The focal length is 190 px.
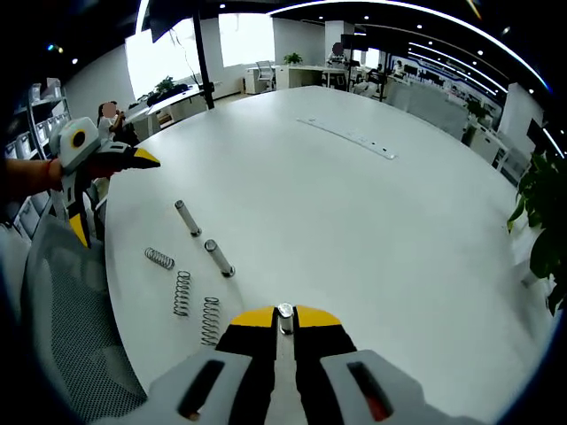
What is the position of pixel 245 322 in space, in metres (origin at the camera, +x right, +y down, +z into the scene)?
(-0.021, 0.052, 0.082)

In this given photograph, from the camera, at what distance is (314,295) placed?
18.2 cm

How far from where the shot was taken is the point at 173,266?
0.204 metres

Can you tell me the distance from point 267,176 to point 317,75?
4.254 m

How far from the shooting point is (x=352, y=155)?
35.8 cm

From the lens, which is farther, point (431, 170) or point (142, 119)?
point (142, 119)

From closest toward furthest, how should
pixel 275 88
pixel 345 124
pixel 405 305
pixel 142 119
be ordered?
pixel 405 305, pixel 345 124, pixel 142 119, pixel 275 88

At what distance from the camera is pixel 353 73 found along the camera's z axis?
10.529ft

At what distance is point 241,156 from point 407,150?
413 mm

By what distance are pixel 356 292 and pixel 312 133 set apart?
0.387 metres

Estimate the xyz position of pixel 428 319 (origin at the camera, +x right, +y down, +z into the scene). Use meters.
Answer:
(0.164, 0.116, 0.146)

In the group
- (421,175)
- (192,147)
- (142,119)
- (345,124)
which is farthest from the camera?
(142,119)

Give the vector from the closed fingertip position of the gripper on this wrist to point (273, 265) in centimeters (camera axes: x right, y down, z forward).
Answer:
(-2.0, -1.0, 8.2)

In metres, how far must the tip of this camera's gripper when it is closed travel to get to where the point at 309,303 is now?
0.060

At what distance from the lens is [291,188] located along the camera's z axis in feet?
0.958

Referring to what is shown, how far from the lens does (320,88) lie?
91.3cm

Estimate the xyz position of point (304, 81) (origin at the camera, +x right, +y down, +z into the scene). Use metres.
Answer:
(0.364, -2.916, 3.135)

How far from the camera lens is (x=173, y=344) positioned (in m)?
0.140

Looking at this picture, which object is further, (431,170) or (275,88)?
(275,88)

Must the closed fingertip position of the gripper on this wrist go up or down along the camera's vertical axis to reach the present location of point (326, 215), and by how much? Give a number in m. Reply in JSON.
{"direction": "up", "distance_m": 0.067}

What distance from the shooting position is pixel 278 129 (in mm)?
450

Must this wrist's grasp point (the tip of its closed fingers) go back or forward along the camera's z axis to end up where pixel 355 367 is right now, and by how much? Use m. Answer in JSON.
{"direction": "back", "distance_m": 0.078}

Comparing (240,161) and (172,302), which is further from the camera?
(240,161)

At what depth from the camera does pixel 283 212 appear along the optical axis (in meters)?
0.260

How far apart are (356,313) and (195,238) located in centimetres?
22.0

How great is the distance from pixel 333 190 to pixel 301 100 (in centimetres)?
59.6

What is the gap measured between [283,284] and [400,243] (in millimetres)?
163
